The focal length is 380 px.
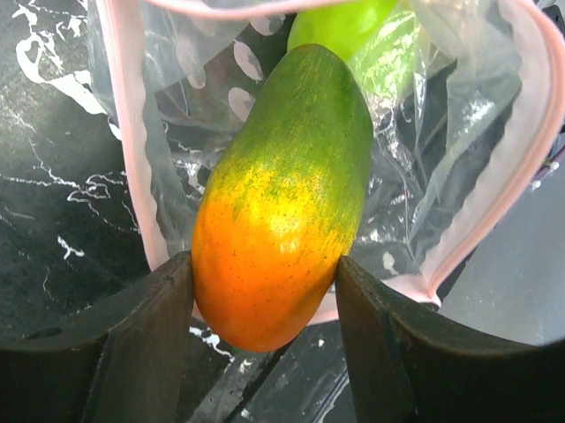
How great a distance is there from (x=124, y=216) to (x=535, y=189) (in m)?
0.437

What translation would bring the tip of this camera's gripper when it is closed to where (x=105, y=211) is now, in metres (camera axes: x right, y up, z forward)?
(-0.092, 0.019, 0.062)

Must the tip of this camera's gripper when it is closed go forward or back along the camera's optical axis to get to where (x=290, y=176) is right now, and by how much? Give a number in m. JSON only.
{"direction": "back", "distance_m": 0.025}

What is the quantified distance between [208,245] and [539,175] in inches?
17.55

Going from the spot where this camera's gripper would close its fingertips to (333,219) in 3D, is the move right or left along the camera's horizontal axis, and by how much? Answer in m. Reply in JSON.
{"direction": "right", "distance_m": 0.024}

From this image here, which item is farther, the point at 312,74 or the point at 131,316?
the point at 312,74

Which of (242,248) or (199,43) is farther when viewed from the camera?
(199,43)

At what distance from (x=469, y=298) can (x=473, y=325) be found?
0.034 meters

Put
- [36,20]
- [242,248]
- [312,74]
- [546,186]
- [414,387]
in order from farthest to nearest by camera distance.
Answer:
1. [546,186]
2. [36,20]
3. [312,74]
4. [242,248]
5. [414,387]

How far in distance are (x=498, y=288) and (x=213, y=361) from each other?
12.88 inches

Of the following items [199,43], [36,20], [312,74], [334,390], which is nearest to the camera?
[312,74]

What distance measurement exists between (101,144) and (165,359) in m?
0.147

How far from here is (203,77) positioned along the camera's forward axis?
23.1 cm

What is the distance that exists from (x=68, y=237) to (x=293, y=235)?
14.5 cm

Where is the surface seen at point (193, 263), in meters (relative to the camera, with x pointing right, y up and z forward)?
(-0.031, -0.018, 0.132)

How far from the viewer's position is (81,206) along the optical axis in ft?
0.671

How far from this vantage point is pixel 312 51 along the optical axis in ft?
0.499

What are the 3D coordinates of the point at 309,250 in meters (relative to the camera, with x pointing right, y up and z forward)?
(0.009, -0.013, 0.124)

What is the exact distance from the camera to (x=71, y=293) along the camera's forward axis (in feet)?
0.677

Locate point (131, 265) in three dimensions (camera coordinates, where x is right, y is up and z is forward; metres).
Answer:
(-0.089, -0.032, 0.222)

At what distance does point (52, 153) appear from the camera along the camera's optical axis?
195 millimetres

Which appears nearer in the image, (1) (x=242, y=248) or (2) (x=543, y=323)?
(1) (x=242, y=248)

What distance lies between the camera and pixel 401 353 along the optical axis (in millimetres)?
73

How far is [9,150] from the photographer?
7.28 inches

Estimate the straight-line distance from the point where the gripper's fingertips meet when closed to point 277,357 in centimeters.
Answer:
16.5

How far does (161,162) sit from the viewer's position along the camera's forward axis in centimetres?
22.4

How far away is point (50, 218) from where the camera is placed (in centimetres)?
19.7
